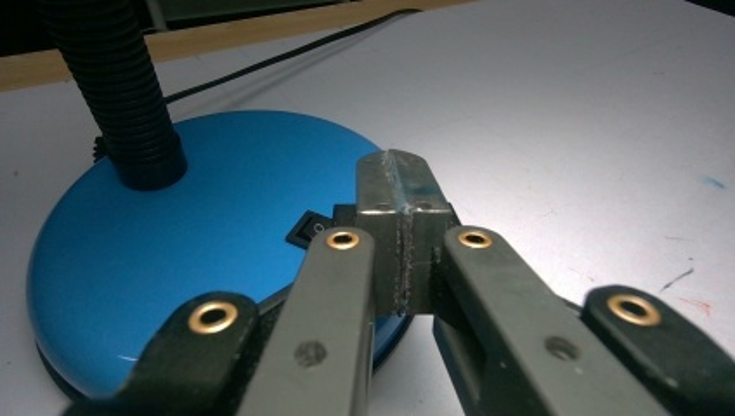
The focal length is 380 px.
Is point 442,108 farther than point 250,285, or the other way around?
point 442,108

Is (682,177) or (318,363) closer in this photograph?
(318,363)

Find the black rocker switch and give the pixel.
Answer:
(309, 229)

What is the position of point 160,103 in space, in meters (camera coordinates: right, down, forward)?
(-0.071, -0.036, 0.127)

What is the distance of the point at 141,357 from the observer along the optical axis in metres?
0.050

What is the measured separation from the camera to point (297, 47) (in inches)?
11.22

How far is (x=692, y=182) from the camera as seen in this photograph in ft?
0.676

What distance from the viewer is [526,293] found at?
61mm

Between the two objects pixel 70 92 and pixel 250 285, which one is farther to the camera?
pixel 70 92

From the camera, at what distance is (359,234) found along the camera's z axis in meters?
0.078

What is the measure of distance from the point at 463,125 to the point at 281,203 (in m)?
0.135

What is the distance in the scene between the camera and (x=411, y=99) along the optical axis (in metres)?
0.245

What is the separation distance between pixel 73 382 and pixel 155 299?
0.028m

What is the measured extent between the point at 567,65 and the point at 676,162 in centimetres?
12.0

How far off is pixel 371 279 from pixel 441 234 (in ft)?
0.074

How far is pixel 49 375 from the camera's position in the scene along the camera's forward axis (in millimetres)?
117

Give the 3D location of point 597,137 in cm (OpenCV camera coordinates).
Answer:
(14.1, -4.3, 23.0)

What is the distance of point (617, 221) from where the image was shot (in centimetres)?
18.2
